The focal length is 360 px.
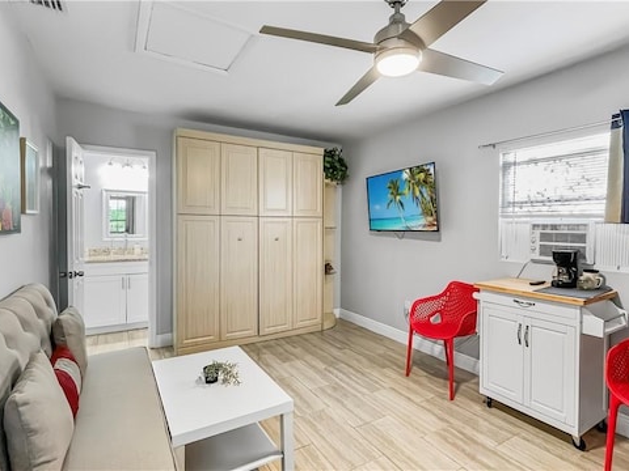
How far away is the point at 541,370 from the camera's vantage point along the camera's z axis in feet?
7.45

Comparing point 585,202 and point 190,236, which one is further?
point 190,236

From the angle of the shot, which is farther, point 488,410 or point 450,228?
point 450,228

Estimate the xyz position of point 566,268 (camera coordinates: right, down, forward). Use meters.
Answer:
(1.74, 0.23, 2.41)

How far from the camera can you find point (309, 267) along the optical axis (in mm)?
4488

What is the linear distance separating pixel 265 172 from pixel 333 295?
201 cm

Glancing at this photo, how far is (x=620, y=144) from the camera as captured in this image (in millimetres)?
2185

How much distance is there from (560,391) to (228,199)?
3.31 metres

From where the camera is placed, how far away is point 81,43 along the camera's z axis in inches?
95.1

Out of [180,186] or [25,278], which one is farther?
[180,186]

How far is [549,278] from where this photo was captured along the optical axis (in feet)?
8.85

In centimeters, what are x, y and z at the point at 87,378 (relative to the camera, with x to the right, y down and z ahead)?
(-126, 80, 208)

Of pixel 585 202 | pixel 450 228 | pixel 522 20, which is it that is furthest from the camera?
pixel 450 228

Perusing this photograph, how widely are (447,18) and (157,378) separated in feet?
7.86

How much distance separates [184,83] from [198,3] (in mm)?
1209

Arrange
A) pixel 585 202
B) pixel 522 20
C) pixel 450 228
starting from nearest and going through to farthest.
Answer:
pixel 522 20 → pixel 585 202 → pixel 450 228

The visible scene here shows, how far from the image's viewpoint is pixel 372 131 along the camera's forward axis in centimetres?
441

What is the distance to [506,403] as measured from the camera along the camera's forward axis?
248 centimetres

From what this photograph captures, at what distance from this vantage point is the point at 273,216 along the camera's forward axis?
166 inches

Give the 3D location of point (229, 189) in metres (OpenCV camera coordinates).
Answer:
(-0.90, -0.50, 3.95)

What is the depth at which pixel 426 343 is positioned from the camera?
12.3ft

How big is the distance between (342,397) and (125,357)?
1.58m

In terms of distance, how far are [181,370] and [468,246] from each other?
8.44 feet
